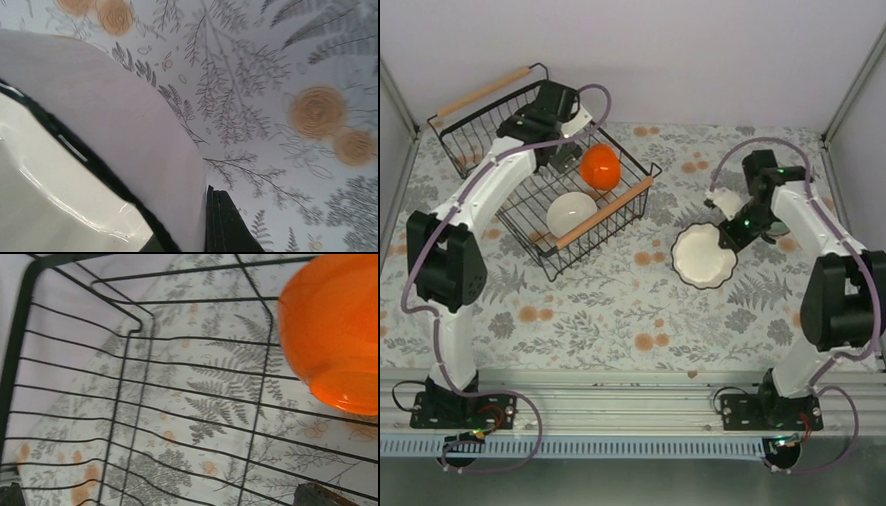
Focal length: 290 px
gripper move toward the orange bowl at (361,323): 103 mm right / 44 mm up / 75 mm forward
